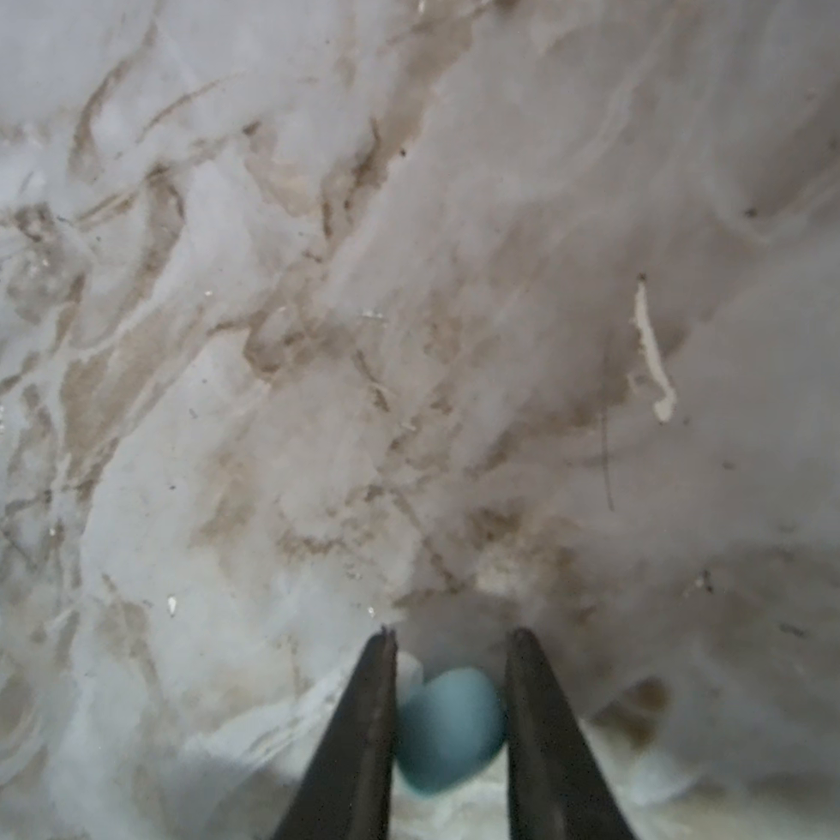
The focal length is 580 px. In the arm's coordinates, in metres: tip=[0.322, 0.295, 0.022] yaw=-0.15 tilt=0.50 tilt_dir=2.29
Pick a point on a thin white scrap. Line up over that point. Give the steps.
Thin white scrap: pixel (645, 325)
Going straight down, the gripper lands at: (455, 665)
Offset right in the image ≈ 0.027 m
Offset up in the image ≈ 0.054 m
Image right, in the arm's axes = (cos(yaw), sin(yaw)) = (cos(-0.15), sin(-0.15)) = (0.989, -0.149)
Image up, in the arm's axes = (-sin(yaw), cos(yaw)) = (0.149, 0.989)
Move = offset right · image right + offset up · image up = 0.027 · (0.989, -0.149) + 0.054 · (0.149, 0.989) = (0.035, 0.049) m
New position = tip + move = (0.322, 0.295) + (0.035, 0.049) = (0.357, 0.344) m
Distance to move = √(0.035² + 0.049²) = 0.060 m
Lined up to begin with (within 0.02 m)? 0.060 ≥ 0.02, so no
